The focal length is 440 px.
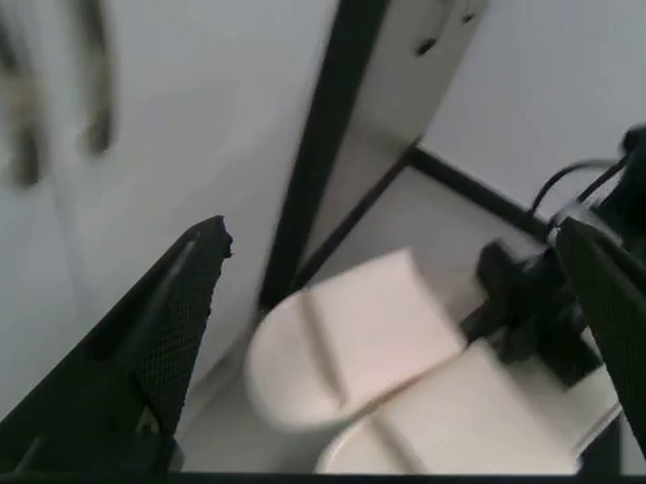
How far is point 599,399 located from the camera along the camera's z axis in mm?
293

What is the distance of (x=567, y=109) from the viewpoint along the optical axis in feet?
3.211

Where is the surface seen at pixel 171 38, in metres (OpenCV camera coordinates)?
(-0.072, -0.097, 0.215)

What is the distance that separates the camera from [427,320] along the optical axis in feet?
1.020

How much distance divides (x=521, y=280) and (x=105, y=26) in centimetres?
26.6

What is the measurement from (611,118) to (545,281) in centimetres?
91.7

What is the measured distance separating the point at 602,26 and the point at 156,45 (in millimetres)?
989

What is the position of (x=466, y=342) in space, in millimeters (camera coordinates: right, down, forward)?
(101, 71, 302)

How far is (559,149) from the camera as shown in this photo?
105.2cm

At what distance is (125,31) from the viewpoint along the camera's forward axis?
7.41 inches

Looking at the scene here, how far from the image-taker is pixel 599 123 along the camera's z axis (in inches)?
38.42

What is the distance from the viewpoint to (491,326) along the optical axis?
0.301 m

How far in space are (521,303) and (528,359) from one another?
5.1 centimetres

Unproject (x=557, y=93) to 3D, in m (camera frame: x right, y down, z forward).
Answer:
(0.540, -0.343, 0.966)

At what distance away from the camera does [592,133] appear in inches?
39.22

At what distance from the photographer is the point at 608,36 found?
0.862m
